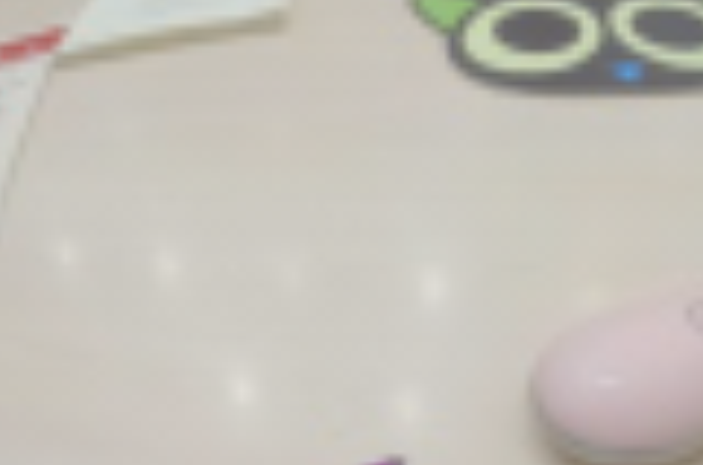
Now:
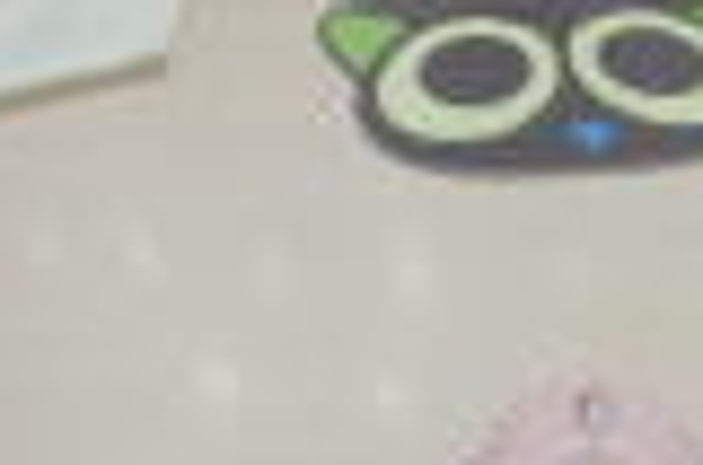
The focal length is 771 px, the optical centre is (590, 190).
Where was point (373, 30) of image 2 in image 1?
[454, 1]
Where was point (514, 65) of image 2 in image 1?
[566, 28]
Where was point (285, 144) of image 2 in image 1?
[392, 75]
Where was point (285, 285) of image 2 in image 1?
[403, 159]
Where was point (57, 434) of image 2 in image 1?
[219, 253]
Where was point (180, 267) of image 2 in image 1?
[317, 149]
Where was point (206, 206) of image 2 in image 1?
[334, 112]
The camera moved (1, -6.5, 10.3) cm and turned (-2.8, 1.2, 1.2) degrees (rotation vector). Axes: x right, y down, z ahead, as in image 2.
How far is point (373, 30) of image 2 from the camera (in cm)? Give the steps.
Match in image 1: (454, 1)
Lens distortion: too large to triangulate
Depth ≈ 39.6 cm
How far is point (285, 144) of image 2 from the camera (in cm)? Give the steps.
Match in image 1: (392, 75)
Lens distortion: too large to triangulate
Depth ≈ 32.1 cm
